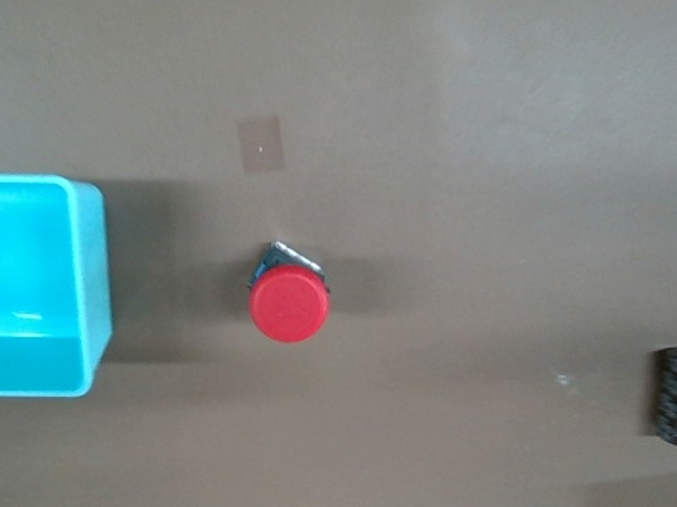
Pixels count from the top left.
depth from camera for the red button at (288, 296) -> ~28.6 centimetres
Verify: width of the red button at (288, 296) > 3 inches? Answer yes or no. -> no
